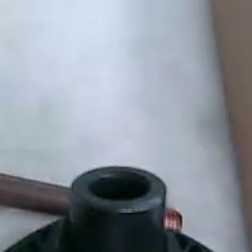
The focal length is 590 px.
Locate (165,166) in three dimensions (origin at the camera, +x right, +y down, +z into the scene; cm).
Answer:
(1.3, 1.4, 20.1)

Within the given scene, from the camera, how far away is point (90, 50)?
21.3cm

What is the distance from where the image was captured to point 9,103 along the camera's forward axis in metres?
0.198

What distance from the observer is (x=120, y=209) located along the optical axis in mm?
109

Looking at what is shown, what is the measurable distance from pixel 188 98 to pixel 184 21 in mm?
33

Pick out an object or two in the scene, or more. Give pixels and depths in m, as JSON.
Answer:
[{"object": "loose bolt", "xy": [8, 187], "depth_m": 0.175}, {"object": "box", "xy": [239, 80], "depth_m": 0.203}]

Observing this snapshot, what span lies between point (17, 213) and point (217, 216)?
0.067 m

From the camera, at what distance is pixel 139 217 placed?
110 mm

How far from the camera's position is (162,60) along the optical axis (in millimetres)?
218

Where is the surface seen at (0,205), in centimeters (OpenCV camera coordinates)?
(-3.8, 2.4, 17.7)

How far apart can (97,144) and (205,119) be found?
0.042 meters

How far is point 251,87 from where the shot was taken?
19.3 centimetres

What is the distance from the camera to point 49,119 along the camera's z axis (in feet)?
0.651

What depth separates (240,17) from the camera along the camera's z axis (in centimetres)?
20.2

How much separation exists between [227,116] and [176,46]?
33mm

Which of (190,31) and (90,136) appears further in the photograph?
(190,31)
